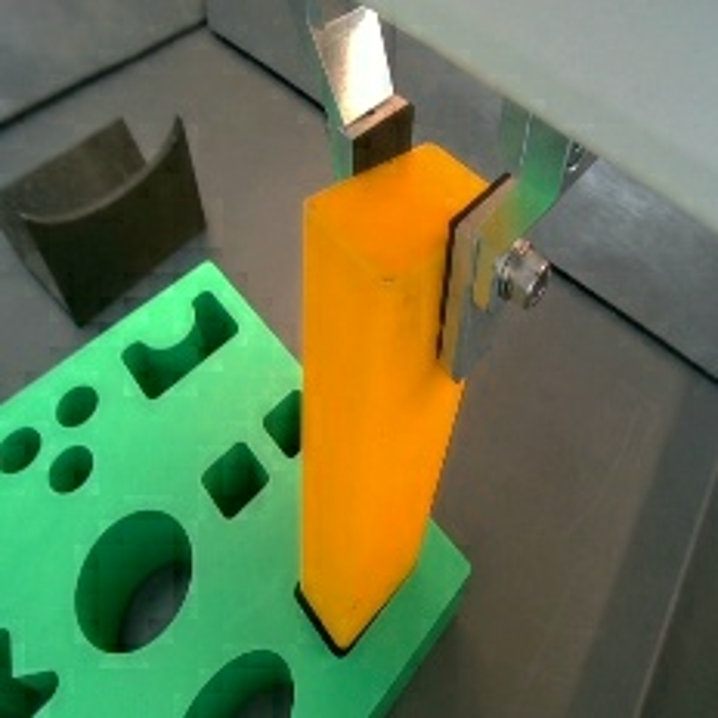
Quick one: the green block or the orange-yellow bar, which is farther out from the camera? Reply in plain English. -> That would be the green block.
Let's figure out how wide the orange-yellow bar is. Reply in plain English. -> The orange-yellow bar: about 2 inches.
